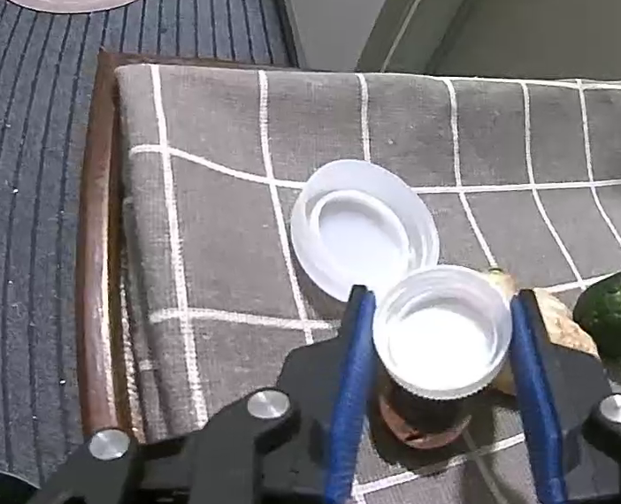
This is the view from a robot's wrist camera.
Point <616, 20> is at a depth of 32.5 centimetres.
A straight line from point <402, 39> to point <269, 446> would be 55.2 centimetres long.
The distance separating point <112, 57> and point <517, 99> is roughly 14.1 centimetres.
Between point <269, 446> and point <402, 39>, the lens is nearest to point <269, 446>.
